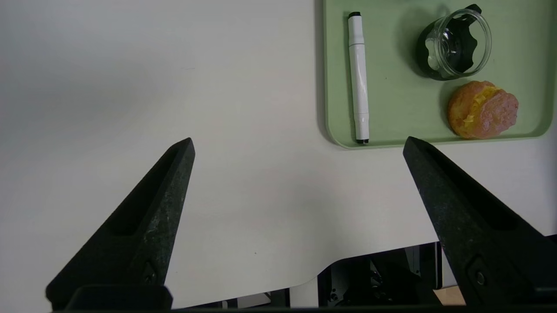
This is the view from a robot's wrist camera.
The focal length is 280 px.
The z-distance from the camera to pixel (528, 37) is 41.2 cm.
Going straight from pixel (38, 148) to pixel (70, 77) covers 7.5 cm.
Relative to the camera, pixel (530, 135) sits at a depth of 42.3 cm.
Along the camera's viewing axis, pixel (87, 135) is 28.0 cm out.
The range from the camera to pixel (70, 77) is 27.2 cm.
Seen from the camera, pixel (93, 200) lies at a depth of 28.5 cm.
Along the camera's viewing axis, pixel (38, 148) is 27.0 cm out.
